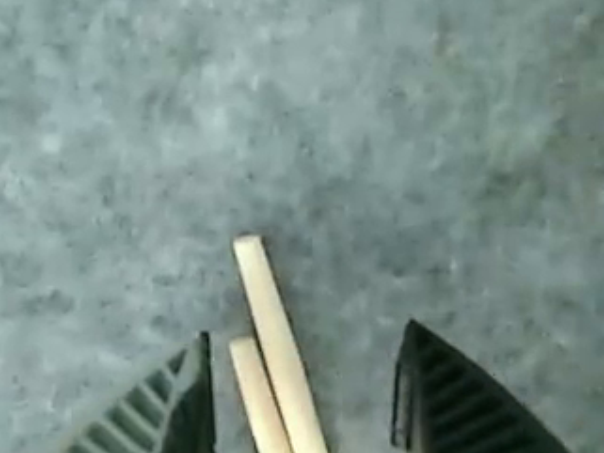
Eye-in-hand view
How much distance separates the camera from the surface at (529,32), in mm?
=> 133 millimeters
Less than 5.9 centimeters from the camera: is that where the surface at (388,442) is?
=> no
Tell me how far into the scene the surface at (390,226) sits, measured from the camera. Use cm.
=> 13.7 centimeters
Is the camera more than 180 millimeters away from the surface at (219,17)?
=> no
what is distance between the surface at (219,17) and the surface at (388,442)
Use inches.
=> 3.0 inches
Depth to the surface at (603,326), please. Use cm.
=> 14.3 centimeters
